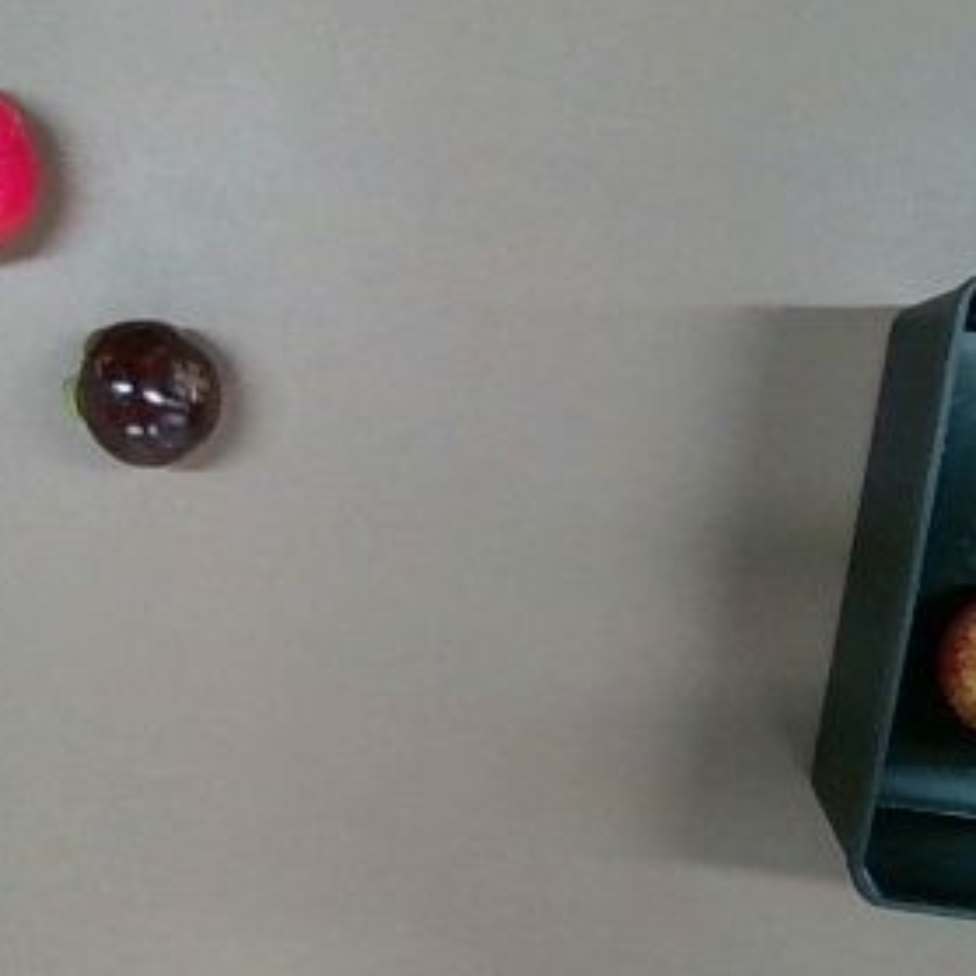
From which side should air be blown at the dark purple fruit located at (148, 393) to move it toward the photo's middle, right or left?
left

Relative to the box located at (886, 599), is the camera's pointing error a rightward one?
no

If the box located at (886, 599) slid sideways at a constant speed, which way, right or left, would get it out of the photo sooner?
right

